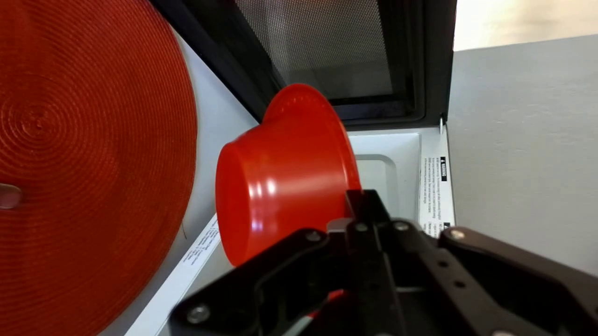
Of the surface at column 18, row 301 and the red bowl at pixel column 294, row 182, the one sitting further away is the surface at column 18, row 301.
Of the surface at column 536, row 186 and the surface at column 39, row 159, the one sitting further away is the surface at column 536, row 186.
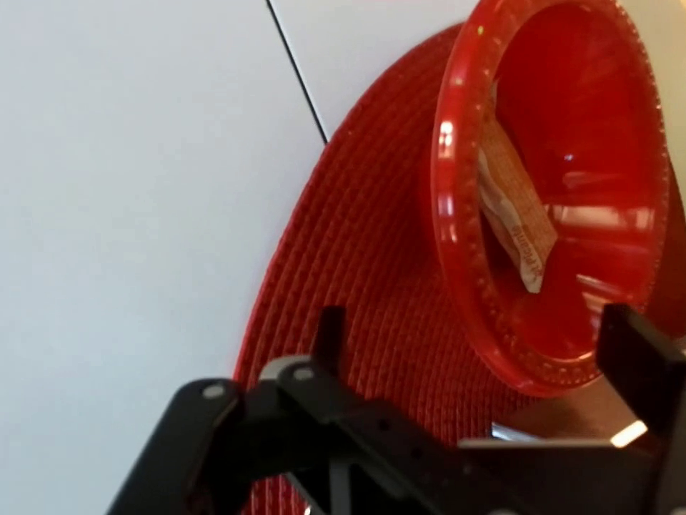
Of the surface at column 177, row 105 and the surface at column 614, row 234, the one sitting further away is the surface at column 614, row 234.
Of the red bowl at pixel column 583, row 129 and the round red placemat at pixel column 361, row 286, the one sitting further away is the red bowl.
